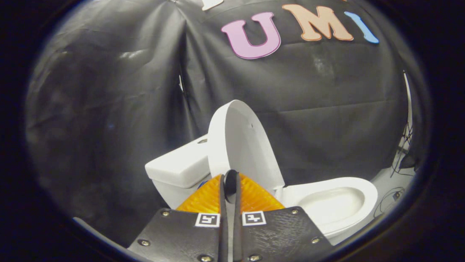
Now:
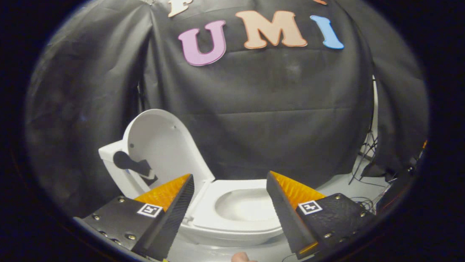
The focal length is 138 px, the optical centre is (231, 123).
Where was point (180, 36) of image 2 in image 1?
[223, 29]
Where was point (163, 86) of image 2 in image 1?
[211, 83]
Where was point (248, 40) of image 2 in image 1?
[303, 32]
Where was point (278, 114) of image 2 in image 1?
[341, 109]
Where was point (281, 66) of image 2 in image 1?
[337, 59]
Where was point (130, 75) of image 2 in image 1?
[171, 70]
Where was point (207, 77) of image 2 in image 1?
[264, 72]
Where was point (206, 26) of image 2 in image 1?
[253, 18]
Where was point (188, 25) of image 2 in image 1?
[230, 18]
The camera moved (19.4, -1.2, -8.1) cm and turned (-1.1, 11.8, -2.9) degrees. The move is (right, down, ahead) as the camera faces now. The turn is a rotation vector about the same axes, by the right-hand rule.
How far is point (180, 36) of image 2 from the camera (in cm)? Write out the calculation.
Match in image 1: (223, 29)
Lens distortion: too large to triangulate
Depth by eye ~ 72.4 cm
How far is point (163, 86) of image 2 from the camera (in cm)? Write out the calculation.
Match in image 1: (211, 83)
Lens distortion: too large to triangulate
Depth by eye ~ 80.3 cm
